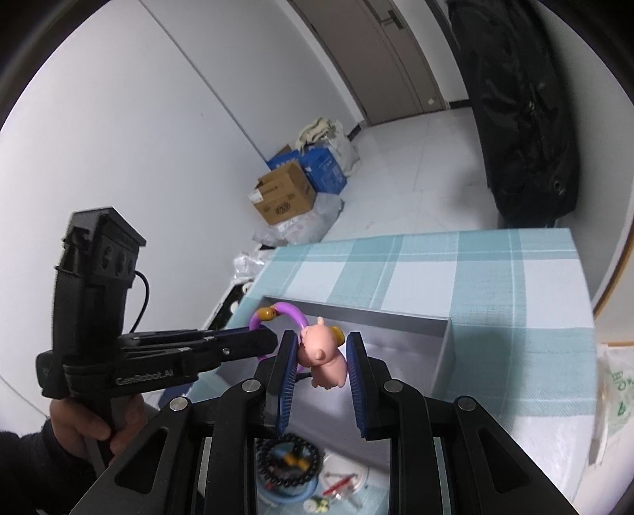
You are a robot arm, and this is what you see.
### Quick one: depth of the surface at (419,351)?
~0.18 meters

### Are the camera and the pink pig charm separated by more than 0.2 meters? (Y/N)
N

### What's the length of the vector from the surface at (335,222) to the surface at (220,103)?
~0.94 meters

